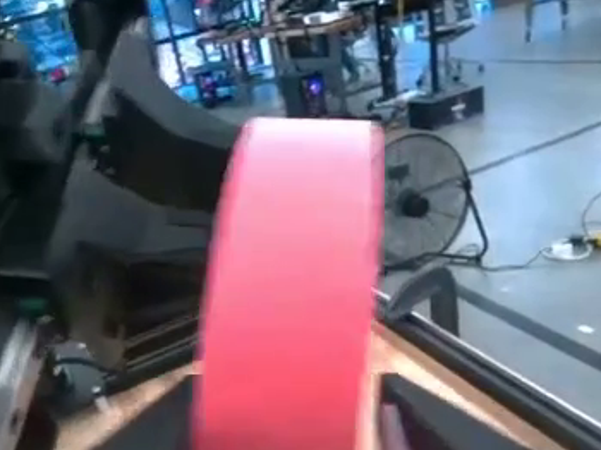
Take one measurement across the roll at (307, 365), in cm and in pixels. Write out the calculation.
Real size ≈ 2.7 cm
Opposite edges: (201, 359), (366, 369)
Apparent size = √((366 − 201)² + (369 − 359)²) = 165 px
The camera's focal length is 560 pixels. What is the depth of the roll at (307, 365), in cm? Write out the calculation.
Distance = focal length × real size ÷ apparent size = 560 × 2.7 ÷ 165 = 9.2 cm
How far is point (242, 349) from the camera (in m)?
0.09
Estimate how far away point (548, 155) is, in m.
3.23
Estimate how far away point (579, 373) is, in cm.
166.1
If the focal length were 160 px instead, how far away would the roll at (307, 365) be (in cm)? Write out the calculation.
Distance = focal length × real size ÷ apparent size = 160 × 2.7 ÷ 165 = 2.6 cm
